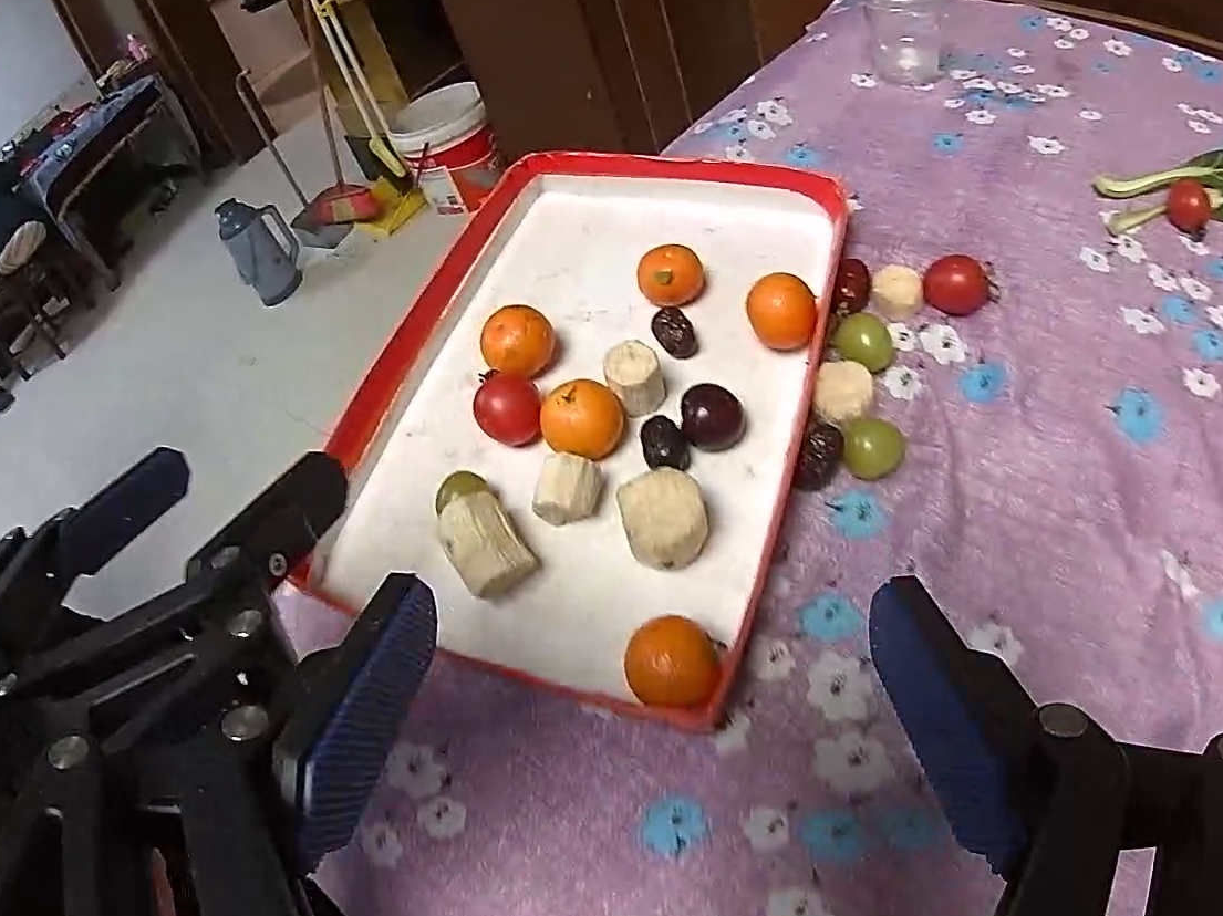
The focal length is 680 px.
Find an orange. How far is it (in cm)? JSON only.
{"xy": [671, 656], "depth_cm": 21.2}
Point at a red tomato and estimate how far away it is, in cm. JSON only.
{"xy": [505, 406], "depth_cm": 29.9}
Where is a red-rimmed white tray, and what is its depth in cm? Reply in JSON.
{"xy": [566, 227], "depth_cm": 40.8}
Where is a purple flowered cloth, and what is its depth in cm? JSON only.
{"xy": [1157, 491], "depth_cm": 23.1}
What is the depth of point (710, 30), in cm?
138.1
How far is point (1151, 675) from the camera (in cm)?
18.8
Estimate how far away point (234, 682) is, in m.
0.10
